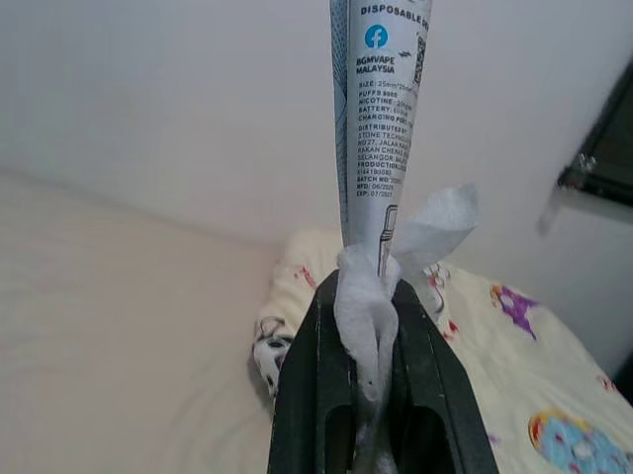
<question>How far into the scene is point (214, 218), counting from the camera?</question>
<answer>89.8 centimeters</answer>
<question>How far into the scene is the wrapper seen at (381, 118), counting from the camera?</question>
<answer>8.6 centimeters</answer>
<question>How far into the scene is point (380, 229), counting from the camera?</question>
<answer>8.4 centimeters</answer>
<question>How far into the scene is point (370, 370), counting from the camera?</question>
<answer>7.0 centimeters</answer>
